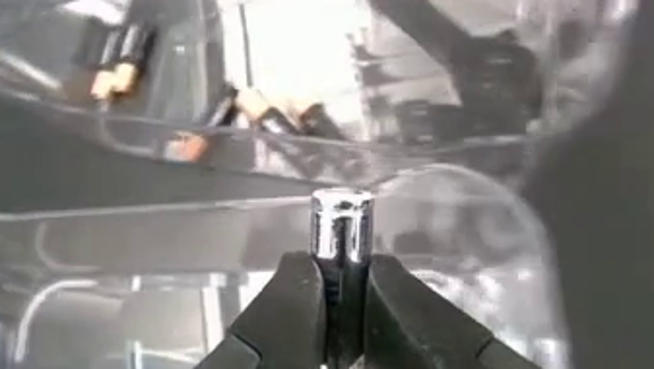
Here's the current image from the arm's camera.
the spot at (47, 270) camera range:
325 mm.
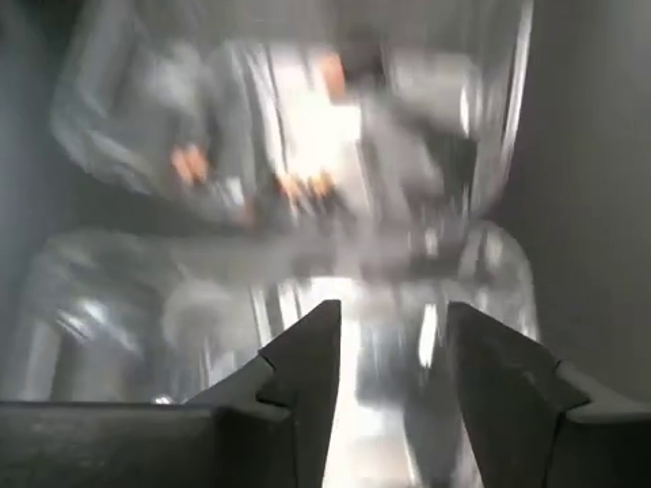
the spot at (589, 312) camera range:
243 mm.
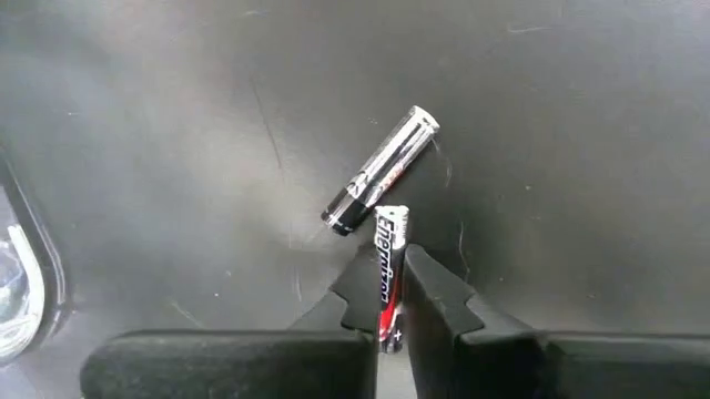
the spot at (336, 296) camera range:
72 mm.
